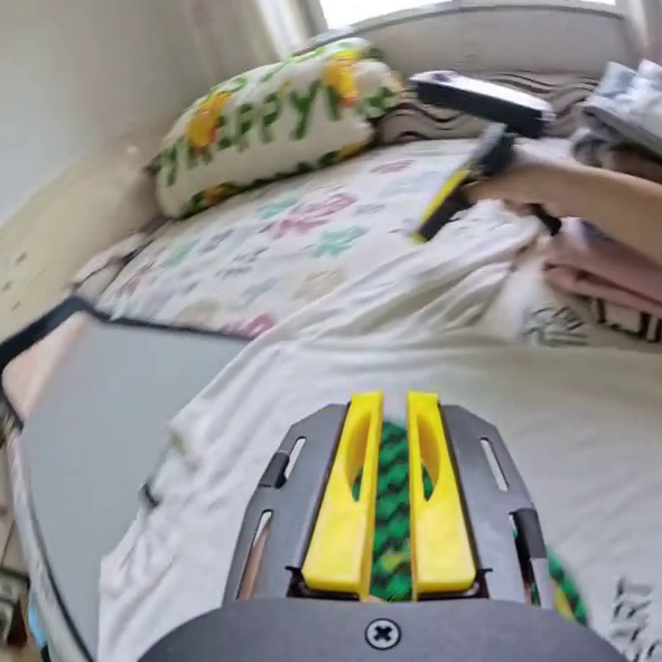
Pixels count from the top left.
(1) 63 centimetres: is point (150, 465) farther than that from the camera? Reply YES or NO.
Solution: NO
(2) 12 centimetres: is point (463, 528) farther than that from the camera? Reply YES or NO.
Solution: NO
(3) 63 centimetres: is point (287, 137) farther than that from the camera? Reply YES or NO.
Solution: YES
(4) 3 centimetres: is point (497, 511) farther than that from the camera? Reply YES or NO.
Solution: YES
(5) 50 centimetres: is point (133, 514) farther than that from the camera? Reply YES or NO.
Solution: NO
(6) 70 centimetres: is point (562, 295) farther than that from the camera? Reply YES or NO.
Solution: NO
